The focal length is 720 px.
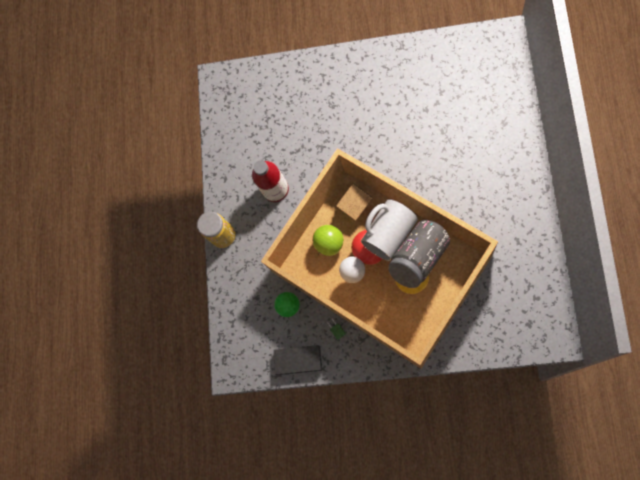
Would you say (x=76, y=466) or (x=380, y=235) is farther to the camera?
(x=76, y=466)

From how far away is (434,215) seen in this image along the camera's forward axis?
1552 millimetres

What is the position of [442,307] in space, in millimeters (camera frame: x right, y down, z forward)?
(269, 148, 1576)

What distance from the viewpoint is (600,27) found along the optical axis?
7.784ft

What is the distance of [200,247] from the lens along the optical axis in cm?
240.0

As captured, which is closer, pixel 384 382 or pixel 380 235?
pixel 380 235

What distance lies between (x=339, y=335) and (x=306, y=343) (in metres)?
0.082

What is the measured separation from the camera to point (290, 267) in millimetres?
1650

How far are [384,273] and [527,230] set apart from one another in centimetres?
33.0

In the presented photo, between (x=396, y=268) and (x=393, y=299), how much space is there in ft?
0.482

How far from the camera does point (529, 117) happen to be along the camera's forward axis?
1.653m

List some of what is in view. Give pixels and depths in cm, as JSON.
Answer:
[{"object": "box", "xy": [354, 201], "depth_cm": 160.6}, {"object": "mug", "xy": [388, 229], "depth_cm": 148.5}]

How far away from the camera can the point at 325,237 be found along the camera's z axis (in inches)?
62.22

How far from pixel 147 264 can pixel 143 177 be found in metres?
0.312

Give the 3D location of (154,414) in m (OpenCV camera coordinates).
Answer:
(-0.528, 0.556, 2.288)

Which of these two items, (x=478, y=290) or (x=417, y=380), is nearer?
(x=478, y=290)

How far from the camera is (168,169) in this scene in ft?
8.158

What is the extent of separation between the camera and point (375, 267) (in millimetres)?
1620
